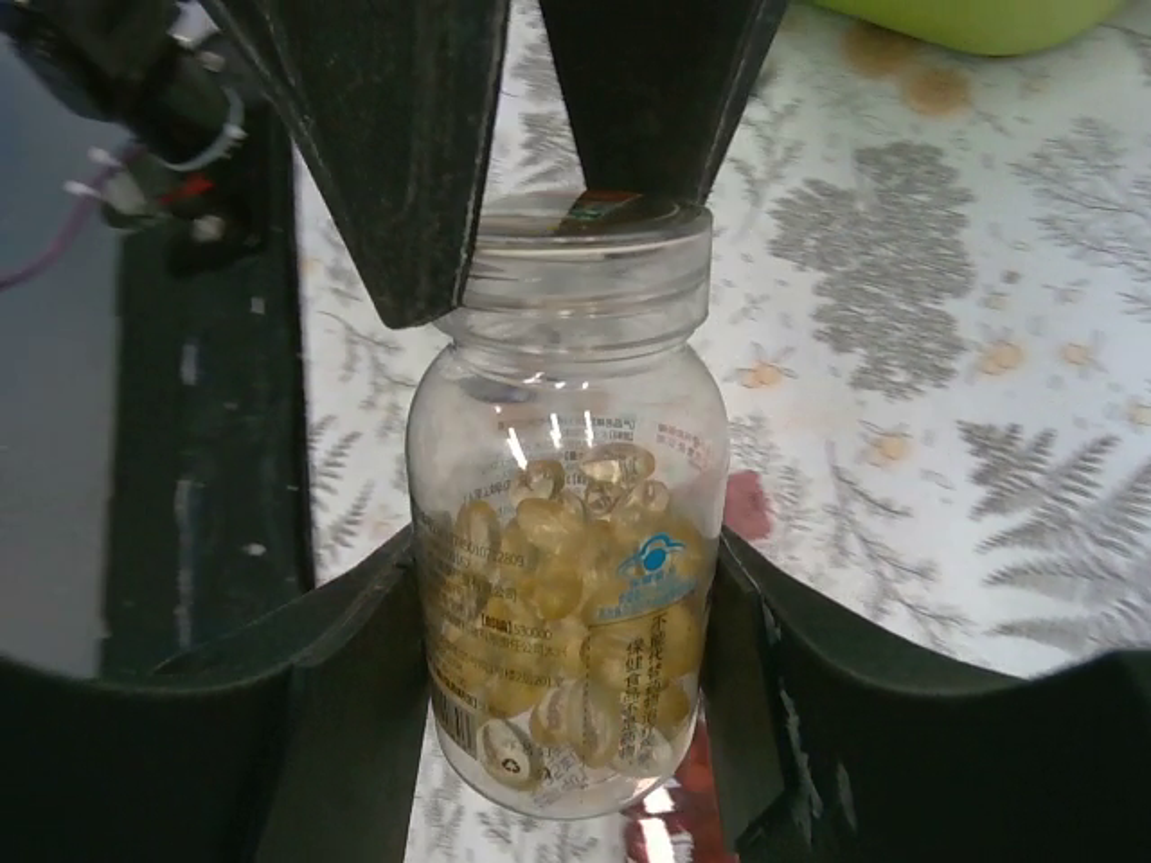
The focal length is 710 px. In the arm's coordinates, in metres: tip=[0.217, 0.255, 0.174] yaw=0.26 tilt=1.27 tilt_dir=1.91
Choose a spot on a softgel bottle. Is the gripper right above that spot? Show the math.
Softgel bottle: at (569, 421)
Where the gripper would land: (569, 530)
Gap right in the image ≈ 0.015 m
Gap up in the image ≈ -0.001 m
Image right, in the arm's axes = (cos(yaw), sin(yaw)) = (cos(0.26), sin(0.26)) = (0.966, 0.257)
Image up, in the arm's axes = (-sin(yaw), cos(yaw)) = (-0.257, 0.966)
Move = gap right · image right + gap up · image up = 0.015 · (0.966, 0.257) + (-0.001) · (-0.257, 0.966) = (0.015, 0.003) m
Goal = tip + move = (0.217, 0.255) + (0.015, 0.003) = (0.232, 0.258) m
Length of the move = √(0.015² + 0.003²) = 0.015 m
Lined up (within 0.02 m)? 0.015 < 0.02, so yes
